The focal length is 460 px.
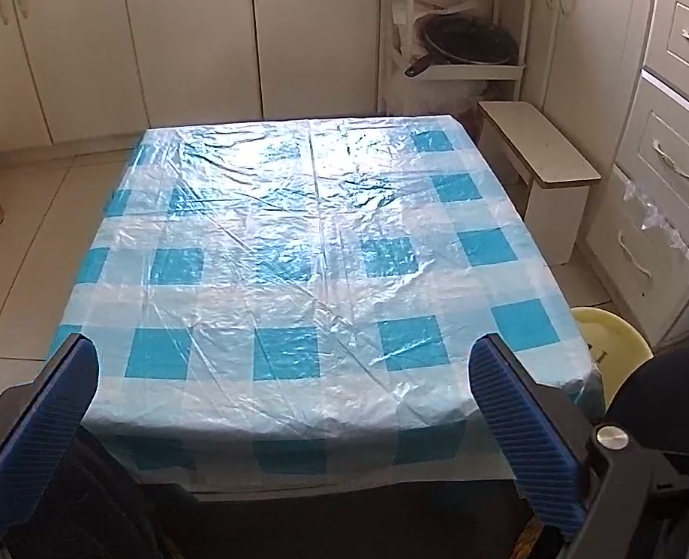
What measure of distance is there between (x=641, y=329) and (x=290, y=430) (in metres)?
0.850

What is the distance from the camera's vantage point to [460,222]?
1.721ft

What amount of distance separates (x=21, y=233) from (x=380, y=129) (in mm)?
1072

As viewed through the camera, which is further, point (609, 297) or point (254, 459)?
point (609, 297)

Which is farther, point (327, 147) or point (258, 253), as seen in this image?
point (327, 147)

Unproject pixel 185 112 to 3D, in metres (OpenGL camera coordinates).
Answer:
(-0.490, 0.516, -1.310)

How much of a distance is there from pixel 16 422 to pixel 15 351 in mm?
1022

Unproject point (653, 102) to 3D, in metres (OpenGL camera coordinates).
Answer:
(0.613, 0.305, -0.702)

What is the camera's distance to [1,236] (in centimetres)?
107.5

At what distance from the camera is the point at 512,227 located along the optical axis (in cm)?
51.4

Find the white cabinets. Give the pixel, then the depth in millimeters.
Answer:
(178, 20), 1093 millimeters

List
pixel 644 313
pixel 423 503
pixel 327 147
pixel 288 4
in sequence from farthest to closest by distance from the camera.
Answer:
1. pixel 288 4
2. pixel 644 313
3. pixel 423 503
4. pixel 327 147

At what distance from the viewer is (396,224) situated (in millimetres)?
521

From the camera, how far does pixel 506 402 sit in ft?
0.326

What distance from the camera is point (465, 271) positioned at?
1.535 feet

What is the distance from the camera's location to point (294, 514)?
671 millimetres

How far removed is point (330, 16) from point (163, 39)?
494 mm

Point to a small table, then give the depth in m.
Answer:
(322, 246), 0.492 m

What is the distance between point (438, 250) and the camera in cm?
49.1
